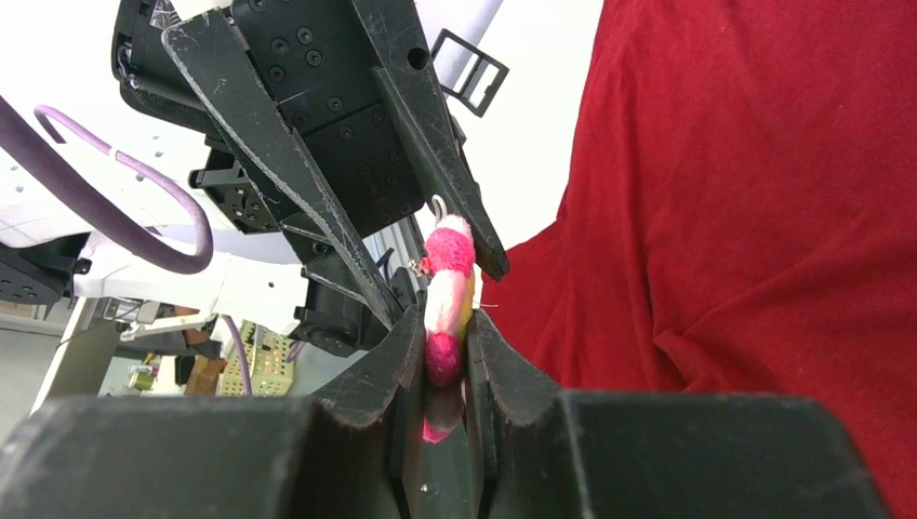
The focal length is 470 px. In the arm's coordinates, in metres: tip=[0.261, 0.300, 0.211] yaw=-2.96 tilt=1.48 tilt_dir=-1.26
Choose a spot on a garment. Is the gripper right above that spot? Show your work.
Garment: pixel (715, 276)
Spot straight below the gripper: (750, 403)
Offset right in the picture ~ 0.004 m
Offset up in the picture ~ 0.076 m
Picture right, in the arm's axes = (cos(yaw), sin(yaw)) = (cos(-2.96), sin(-2.96)) = (-0.984, -0.181)
Picture up, in the arm's axes = (-sin(yaw), cos(yaw)) = (0.181, -0.984)
Move = offset right * picture right + offset up * picture up = 0.004 * (-0.984, -0.181) + 0.076 * (0.181, -0.984) = (0.010, -0.076) m
New position = tip + move = (0.261, 0.300) + (0.010, -0.076) = (0.271, 0.224) m
Distance to move = sqrt(0.010**2 + (-0.076)**2) = 0.077 m
Lined up (within 0.02 m)? 0.077 >= 0.02, so no
